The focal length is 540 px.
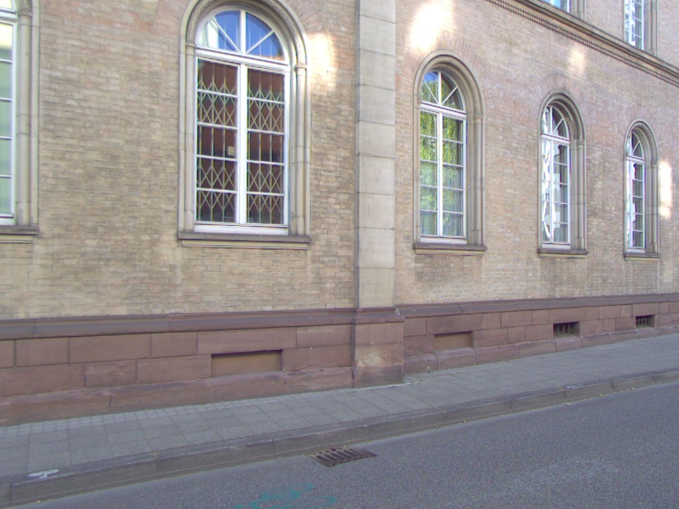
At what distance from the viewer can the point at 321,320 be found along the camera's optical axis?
6662 mm

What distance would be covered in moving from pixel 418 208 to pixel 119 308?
458 centimetres

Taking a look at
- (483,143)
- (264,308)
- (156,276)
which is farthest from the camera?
(483,143)

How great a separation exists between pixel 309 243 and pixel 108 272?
2278mm

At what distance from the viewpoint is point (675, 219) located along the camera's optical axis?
1280 cm

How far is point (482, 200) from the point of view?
28.7ft

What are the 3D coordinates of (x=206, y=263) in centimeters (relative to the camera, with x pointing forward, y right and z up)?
(615, -148, -10)

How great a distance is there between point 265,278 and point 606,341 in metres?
7.24

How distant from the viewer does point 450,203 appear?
887 cm

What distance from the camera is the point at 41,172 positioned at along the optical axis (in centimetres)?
546

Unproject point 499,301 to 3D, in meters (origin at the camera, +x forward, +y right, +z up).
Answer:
(8.88, 2.65, -0.75)

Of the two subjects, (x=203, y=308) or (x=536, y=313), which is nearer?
(x=203, y=308)

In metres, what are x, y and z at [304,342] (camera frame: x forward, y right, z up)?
(6.54, -0.41, -1.01)

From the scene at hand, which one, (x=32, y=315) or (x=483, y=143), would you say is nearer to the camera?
(x=32, y=315)

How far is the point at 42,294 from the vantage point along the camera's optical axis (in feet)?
17.9

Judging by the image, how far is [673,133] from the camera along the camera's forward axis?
42.2 feet

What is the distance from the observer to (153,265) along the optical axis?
19.4 ft

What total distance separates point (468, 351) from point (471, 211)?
7.03ft

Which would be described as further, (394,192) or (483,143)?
(483,143)

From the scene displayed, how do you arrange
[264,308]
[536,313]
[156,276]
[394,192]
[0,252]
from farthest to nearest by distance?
[536,313] > [394,192] > [264,308] > [156,276] > [0,252]

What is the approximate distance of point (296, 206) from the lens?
667 centimetres

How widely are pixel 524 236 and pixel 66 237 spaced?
712cm

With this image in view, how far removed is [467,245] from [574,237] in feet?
10.4
